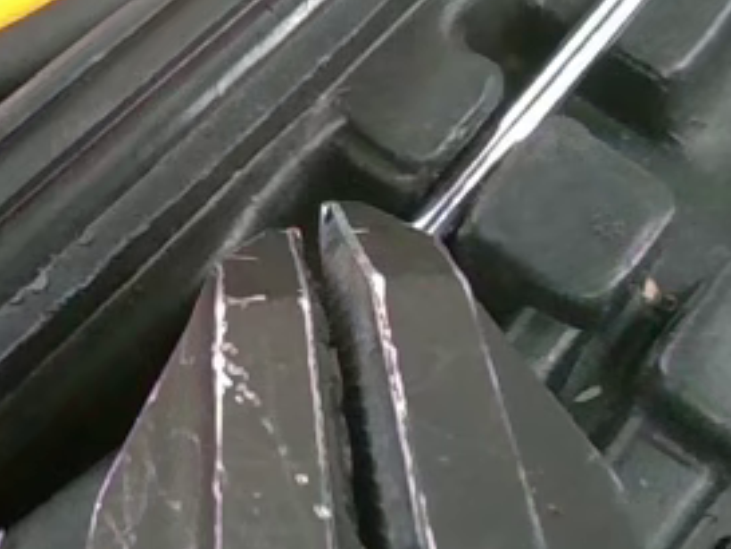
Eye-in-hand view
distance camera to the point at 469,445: 3.4 inches.
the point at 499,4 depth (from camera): 5.1 inches.
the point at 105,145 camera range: 4.0 inches.
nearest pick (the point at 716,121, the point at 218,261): The point at 218,261.
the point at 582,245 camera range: 4.4 inches.
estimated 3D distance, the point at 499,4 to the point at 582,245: 1.4 inches.
